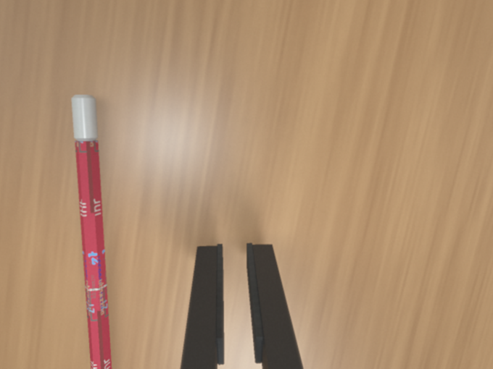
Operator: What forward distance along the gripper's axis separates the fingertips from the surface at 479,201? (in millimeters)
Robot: The surface at 479,201 lies ahead of the gripper tips, along the gripper axis, by 20 mm.
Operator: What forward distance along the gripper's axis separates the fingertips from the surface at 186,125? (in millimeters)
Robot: The surface at 186,125 lies ahead of the gripper tips, along the gripper axis, by 19 mm.
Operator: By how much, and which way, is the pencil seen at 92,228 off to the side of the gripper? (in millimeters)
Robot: Measured sideways from the fingers, the position of the pencil seen at 92,228 is 45 mm left.
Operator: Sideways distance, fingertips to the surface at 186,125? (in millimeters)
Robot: The horizontal offset in the image from the tool tip to the surface at 186,125 is 15 mm left.
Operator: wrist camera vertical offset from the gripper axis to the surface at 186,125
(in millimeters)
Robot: In the gripper's frame, the surface at 186,125's up/down displacement from the approach line is 40 mm up.
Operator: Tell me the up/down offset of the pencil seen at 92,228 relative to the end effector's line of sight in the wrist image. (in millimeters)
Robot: For the arm to point straight at the pencil seen at 92,228, its up/down shift in the gripper's own frame is 14 mm up.
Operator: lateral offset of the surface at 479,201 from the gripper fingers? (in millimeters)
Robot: The left/right gap between the gripper fingers and the surface at 479,201 measures 96 mm right.
